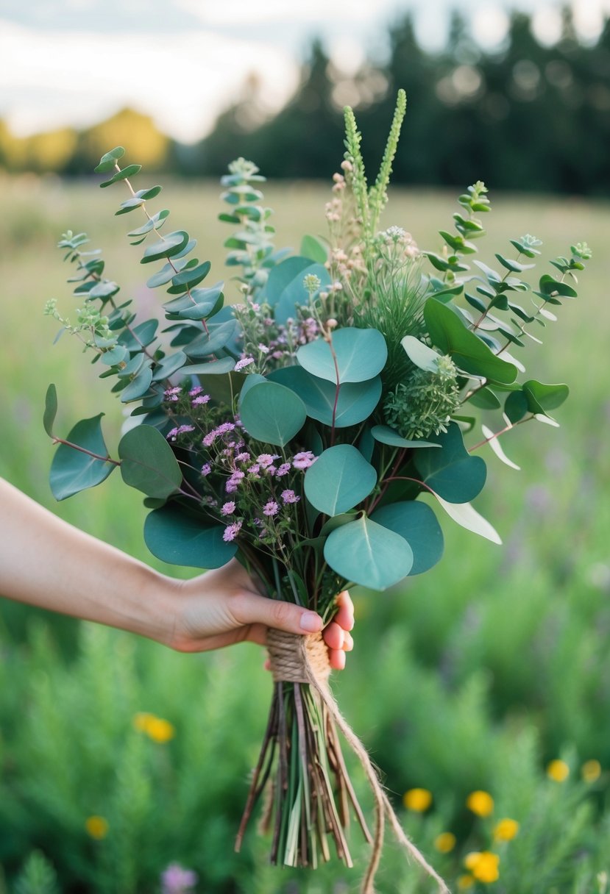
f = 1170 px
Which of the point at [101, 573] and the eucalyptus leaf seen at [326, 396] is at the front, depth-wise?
Closer: the eucalyptus leaf seen at [326, 396]

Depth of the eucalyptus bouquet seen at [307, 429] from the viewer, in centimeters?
The eucalyptus bouquet seen at [307, 429] sits about 90.2cm away.

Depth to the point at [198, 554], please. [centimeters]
Depth: 89.7cm.

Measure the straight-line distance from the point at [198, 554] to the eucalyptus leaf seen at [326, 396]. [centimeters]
Straight line: 15.8cm.

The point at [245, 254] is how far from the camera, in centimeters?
101.6cm from the camera.

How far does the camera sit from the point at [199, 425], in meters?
About 0.899m from the camera.

